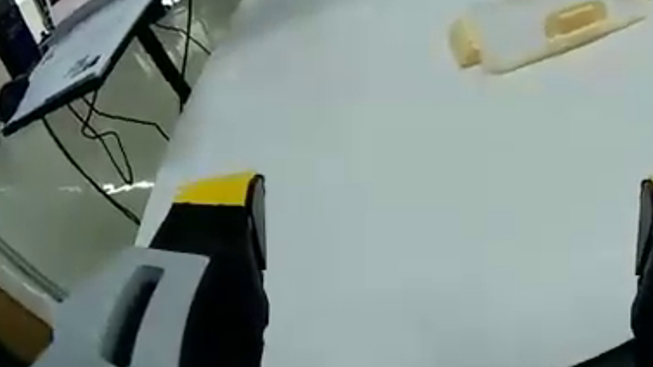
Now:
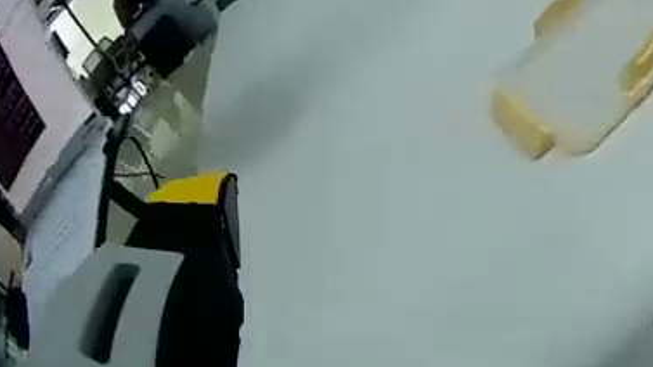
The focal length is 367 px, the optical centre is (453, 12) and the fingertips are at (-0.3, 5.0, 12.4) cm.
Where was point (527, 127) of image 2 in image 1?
[465, 43]
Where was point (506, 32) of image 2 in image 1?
out of view
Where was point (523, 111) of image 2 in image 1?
[468, 33]
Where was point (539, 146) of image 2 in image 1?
[466, 57]
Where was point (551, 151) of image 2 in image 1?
[477, 65]
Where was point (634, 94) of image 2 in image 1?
[554, 42]
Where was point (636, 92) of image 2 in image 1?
[556, 41]
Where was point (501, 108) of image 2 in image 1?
[456, 29]
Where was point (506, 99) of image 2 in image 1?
[462, 24]
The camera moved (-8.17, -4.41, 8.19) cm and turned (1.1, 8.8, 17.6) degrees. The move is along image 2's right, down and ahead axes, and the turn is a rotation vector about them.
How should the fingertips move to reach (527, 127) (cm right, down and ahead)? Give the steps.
Same point in image 1: (465, 43)
Lens distortion: small
With the camera's turn undone = (465, 43) rotated by (-1.1, -8.8, -17.6) degrees = (419, 54)
Disparity in x = 419 − 527 = -108 px
Pixels from centre = 419 − 453 = -34 px
Depth = (focal length × move right − pixels from centre × move ahead) ÷ disparity = (367 × (-8.17) − (-34) × 8.19) ÷ (-108) = (-2998.39 − (-278.46)) ÷ (-108) = -2719.93 ÷ (-108) = 25.2 cm
Right of the camera ≈ 5.3 cm
Down from the camera ≈ 8.3 cm
Offset = (right, down, depth) − fingertips = (5.3, 8.3, 25.2) − (-0.3, 5.0, 12.4) = (5.6, 3.3, 12.8) cm
Between the fingers? no
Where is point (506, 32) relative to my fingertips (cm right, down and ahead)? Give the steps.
Same point in image 1: out of view, so can't triangulate
Depth by eye ≈ 35.5 cm
Right of the camera = (x − centre x) × depth ÷ focal length = (506 − 453) × 35.5 ÷ 367 = 5.1 cm
Down from the camera = (y − centre y) × depth ÷ focal length = (32 − 12) × 35.5 ÷ 367 = 1.9 cm
Offset = (right, down, depth) − fingertips = (5.1, 1.9, 35.5) − (-0.3, 5.0, 12.4) = (5.4, -3.1, 23.1) cm
Between the fingers? no
